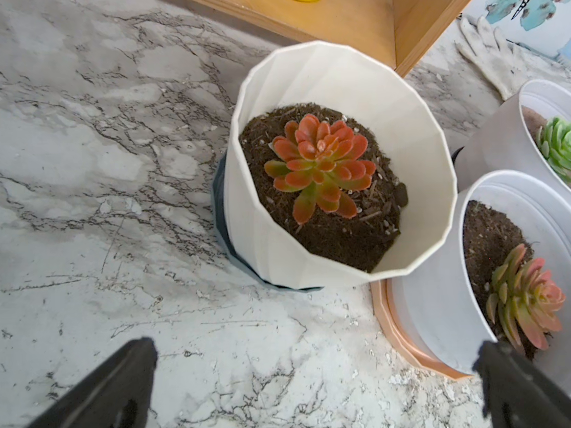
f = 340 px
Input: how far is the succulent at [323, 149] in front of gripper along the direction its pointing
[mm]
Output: That'd be 120 millimetres.
